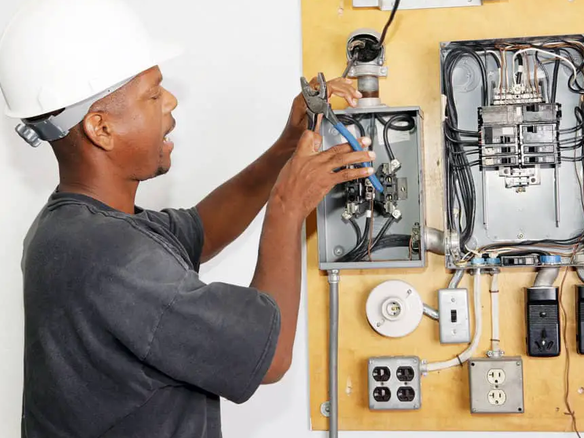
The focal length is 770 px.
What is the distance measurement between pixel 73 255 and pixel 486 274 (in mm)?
898

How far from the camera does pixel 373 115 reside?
5.42 ft

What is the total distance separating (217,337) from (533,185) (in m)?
0.84

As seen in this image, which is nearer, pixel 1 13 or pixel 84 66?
pixel 84 66

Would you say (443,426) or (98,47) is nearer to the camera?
(98,47)

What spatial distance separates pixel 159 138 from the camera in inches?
52.9

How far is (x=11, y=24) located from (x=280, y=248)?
1.88ft

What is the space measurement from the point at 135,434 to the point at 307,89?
0.66 m

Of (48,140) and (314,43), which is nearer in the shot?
(48,140)

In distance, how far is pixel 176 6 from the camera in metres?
1.78

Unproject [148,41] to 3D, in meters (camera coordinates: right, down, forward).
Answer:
(-0.25, -0.31, 1.35)

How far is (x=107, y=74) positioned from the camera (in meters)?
1.26

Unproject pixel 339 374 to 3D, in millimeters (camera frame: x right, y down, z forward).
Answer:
(106, 343, 1702)

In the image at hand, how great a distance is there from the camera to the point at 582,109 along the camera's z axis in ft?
5.33

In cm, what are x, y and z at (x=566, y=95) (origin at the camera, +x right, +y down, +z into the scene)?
(58, -26, 164)

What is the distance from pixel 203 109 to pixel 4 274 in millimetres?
618

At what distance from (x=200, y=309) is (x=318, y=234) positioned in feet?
1.86

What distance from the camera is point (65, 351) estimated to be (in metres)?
1.19

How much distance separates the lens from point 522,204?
64.8 inches

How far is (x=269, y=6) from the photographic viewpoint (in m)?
1.75

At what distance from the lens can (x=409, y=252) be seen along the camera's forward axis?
5.35ft
